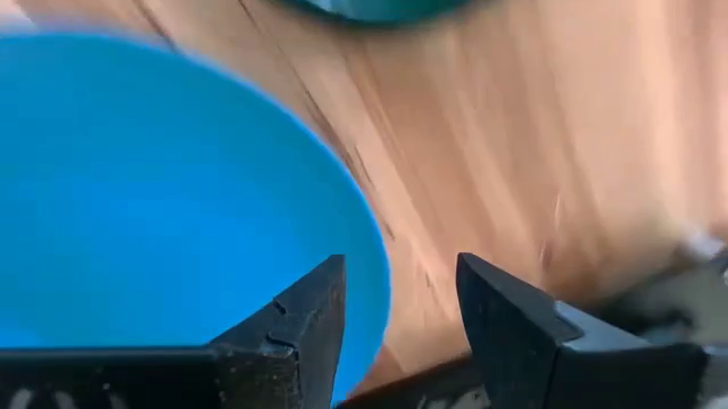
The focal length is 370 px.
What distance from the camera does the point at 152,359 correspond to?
35mm

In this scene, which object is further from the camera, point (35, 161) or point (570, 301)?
point (570, 301)

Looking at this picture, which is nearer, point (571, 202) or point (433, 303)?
point (571, 202)

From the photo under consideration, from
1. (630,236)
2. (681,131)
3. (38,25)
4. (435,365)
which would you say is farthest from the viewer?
(435,365)

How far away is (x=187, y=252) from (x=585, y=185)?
0.196 meters

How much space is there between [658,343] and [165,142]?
24.6 centimetres

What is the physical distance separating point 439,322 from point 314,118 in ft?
0.440

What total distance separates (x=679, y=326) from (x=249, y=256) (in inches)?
8.64

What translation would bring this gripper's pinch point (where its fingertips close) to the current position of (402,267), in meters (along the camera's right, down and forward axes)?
(0.006, 0.014, 0.084)

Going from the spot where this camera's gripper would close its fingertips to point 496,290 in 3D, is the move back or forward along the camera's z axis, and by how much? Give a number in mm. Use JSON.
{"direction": "back", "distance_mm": 30}

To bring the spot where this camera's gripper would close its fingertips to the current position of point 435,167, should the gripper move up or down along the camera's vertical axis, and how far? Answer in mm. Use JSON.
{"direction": "up", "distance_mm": 36}

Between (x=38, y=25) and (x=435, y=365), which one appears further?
(x=435, y=365)

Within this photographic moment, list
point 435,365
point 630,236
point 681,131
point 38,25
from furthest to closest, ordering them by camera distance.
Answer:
1. point 435,365
2. point 630,236
3. point 681,131
4. point 38,25

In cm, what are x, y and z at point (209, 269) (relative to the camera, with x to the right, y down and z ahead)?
(-8.1, 3.2, 18.5)

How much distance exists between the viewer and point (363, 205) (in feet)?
0.552

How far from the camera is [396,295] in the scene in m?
0.202

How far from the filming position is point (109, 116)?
0.145 metres

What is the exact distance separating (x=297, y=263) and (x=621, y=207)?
16.4cm

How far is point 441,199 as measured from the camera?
177 mm

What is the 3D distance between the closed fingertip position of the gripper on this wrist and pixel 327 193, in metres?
0.068

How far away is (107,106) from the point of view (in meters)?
0.143

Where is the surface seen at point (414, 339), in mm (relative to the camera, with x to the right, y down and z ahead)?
(26, 79, 218)

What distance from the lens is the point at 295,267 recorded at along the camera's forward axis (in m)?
0.183

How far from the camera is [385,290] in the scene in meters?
0.190

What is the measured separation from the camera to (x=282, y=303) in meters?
0.073

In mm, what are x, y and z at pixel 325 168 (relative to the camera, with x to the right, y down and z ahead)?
(-20, -16, 160)

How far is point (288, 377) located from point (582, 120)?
0.164m
